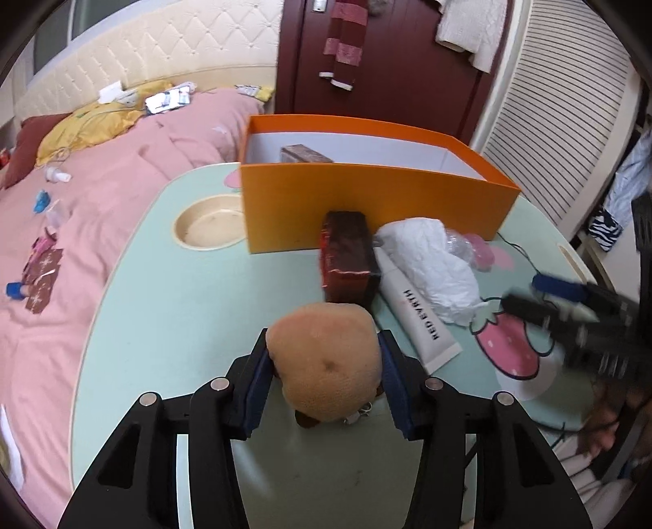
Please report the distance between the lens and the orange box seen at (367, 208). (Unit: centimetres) ~15.7 centimetres
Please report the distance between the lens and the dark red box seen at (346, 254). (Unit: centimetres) ~12.6 centimetres
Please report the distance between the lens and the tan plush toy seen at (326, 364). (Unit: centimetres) ~9.1 centimetres
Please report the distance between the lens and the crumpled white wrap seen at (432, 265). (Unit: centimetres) ~14.1 centimetres
